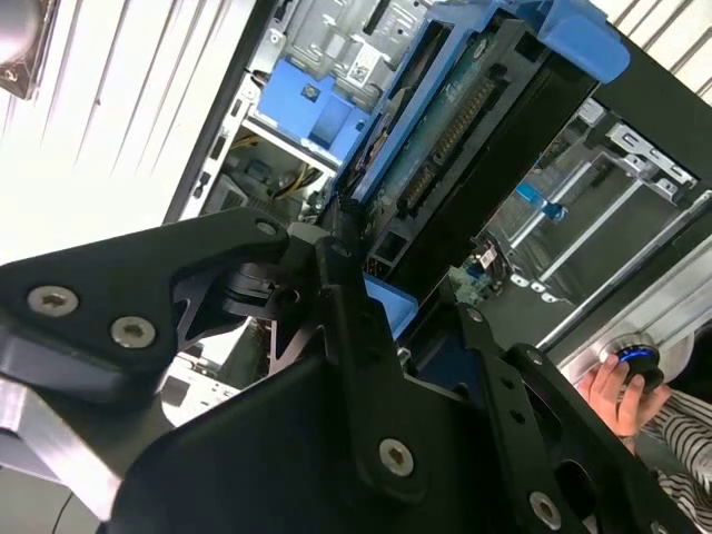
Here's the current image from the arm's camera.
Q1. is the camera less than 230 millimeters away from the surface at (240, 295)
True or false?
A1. True.

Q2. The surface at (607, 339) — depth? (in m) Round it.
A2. ~0.61 meters.

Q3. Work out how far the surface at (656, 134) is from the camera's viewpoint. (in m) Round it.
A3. ~0.29 meters.

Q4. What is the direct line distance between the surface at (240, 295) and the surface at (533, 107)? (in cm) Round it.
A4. ~8 centimeters.

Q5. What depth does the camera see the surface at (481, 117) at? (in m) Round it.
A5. ~0.11 meters.

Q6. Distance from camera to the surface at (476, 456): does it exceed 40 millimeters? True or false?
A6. True.

